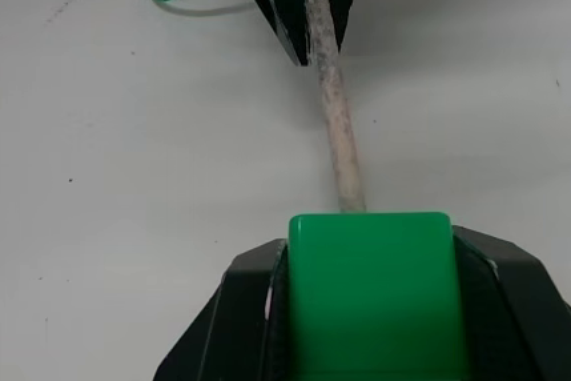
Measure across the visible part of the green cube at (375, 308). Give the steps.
Real span ≈ 2.6 cm
Edges: (290, 312), (460, 306)
Apparent span = sqrt((460 - 290)^2 + (312 - 306)^2) = 170 px
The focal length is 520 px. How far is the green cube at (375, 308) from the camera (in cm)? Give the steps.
Distance = focal length * real span / apparent span = 520 * 2.6 / 170 = 8.0 cm
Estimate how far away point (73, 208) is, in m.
0.118
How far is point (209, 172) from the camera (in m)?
0.122
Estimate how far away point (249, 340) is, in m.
0.066
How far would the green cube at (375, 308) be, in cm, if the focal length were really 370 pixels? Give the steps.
Distance = focal length * real span / apparent span = 370 * 2.6 / 170 = 5.7 cm
